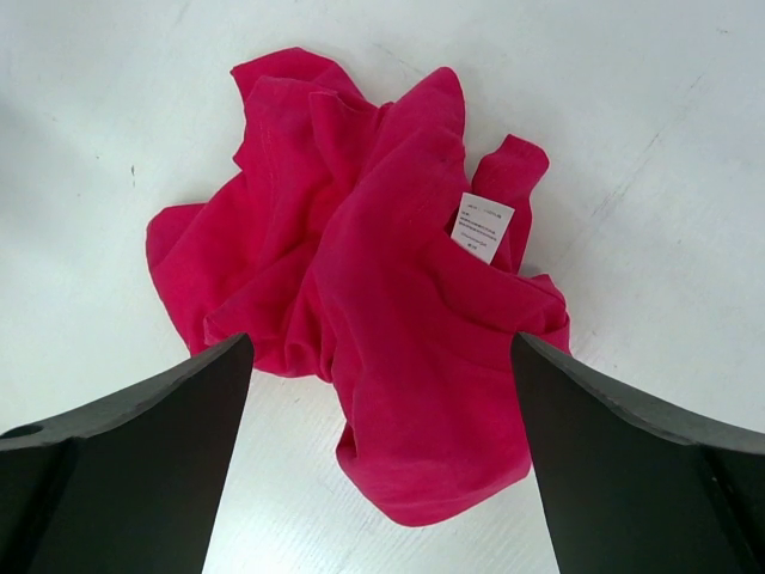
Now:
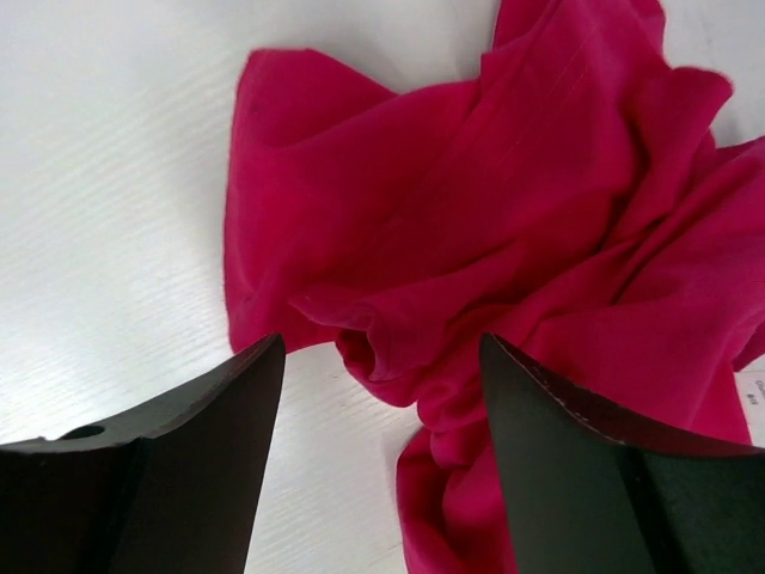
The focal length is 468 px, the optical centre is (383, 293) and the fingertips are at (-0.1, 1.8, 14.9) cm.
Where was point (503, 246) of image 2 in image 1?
[289, 248]
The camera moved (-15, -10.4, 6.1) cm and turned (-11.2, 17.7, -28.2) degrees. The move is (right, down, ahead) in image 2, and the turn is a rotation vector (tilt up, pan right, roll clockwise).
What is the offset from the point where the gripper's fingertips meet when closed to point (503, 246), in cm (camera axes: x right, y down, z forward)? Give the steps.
Same point in image 1: (289, 248)
Lens distortion: small
Without the rotation = (289, 248) rotated by (11.2, -17.7, 28.2) degrees = (184, 60)
Shift in x = 184 − 503 = -319 px
Pixels from centre = 184 − 383 = -199 px
Depth = (focal length × move right − pixels from centre × move ahead) / shift = (468 × (-15) − (-199) × 6.1) / (-319) = (-7020 − (-1213.9)) / (-319) = -5806.1 / (-319) = 18.2 cm
Right of the camera = (x − centre x) × depth / focal length = (503 − 383) × 18.2 / 468 = 4.7 cm
Down from the camera = (y − centre y) × depth / focal length = (246 − 293) × 18.2 / 468 = -1.8 cm
From the fingertips = (right, down, depth) − fingertips = (4.7, -1.8, 18.2) − (-0.1, 1.8, 14.9) = (4.8, -3.6, 3.3) cm
Between the fingers? no
